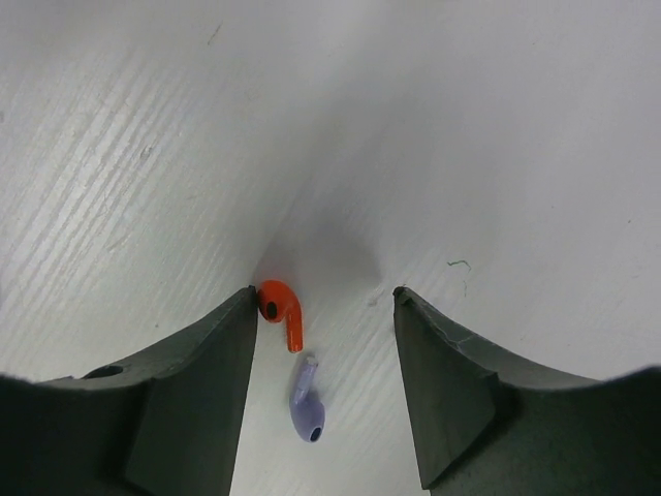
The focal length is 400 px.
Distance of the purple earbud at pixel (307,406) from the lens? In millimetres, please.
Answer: Approximately 166 mm
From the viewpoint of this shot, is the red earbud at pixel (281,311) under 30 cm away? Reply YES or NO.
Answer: YES
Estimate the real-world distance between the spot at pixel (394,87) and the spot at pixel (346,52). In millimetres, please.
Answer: Approximately 21 mm
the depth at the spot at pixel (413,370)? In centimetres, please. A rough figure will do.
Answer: Approximately 12 cm
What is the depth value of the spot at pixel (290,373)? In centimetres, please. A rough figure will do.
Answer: Approximately 16 cm
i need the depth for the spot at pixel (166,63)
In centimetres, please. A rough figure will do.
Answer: Approximately 13 cm
